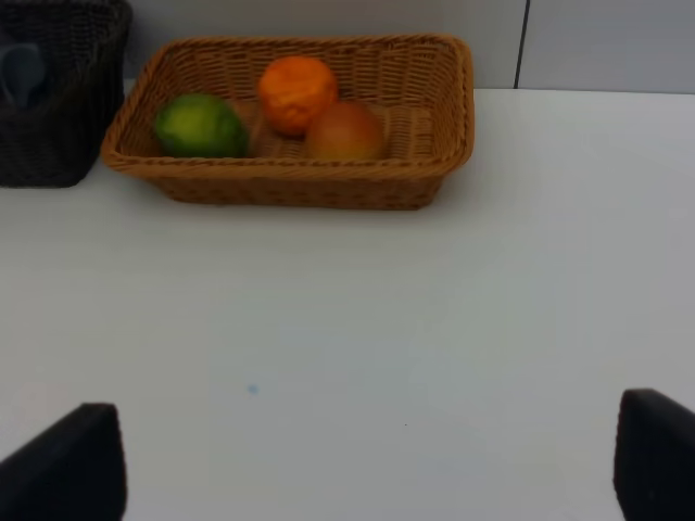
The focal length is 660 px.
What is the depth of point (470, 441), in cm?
41.5
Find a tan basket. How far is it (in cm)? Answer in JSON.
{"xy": [304, 195], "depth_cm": 55.2}
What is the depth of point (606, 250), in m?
0.52
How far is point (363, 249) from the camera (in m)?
0.54
